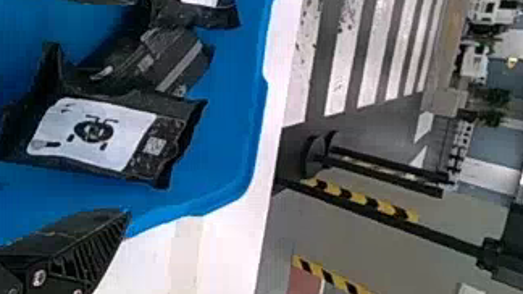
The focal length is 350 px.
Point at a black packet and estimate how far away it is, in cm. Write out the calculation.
Position in the image: (118, 136)
Edges: (22, 99), (177, 159)
Size in pixels = sqrt((177 - 22)^2 + (159 - 99)^2) = 166 px
Actual size ≈ 11.3 cm
Distance = focal length * actual size / size in pixels = 350 * 11.3 / 166 = 23.8 cm
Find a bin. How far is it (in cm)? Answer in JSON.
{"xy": [18, 196], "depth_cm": 22.7}
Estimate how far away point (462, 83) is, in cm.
815.2
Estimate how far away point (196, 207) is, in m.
0.301
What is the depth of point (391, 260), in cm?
228.8
